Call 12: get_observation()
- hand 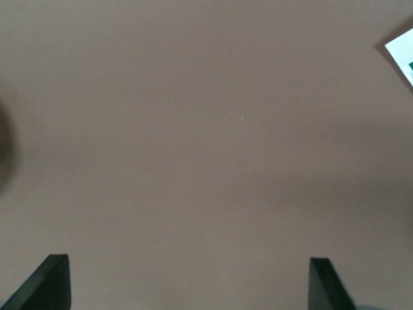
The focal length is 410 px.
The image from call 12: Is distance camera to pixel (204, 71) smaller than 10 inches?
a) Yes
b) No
b
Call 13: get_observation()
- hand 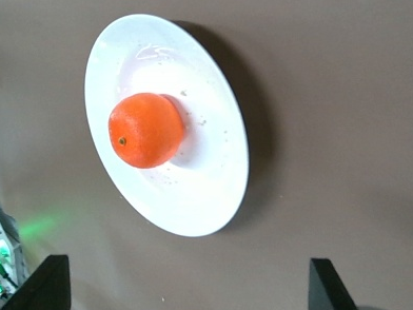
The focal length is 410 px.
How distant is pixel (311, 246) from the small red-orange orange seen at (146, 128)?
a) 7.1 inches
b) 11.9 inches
a
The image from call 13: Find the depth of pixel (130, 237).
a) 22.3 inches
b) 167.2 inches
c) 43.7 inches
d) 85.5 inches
a
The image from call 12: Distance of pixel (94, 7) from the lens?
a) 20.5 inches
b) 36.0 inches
a
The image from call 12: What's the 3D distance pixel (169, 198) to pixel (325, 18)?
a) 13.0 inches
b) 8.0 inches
a
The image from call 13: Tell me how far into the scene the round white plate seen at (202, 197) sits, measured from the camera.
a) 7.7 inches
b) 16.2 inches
b
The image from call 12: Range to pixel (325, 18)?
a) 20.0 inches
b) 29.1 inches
a
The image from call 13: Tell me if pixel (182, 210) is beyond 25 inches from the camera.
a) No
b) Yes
a
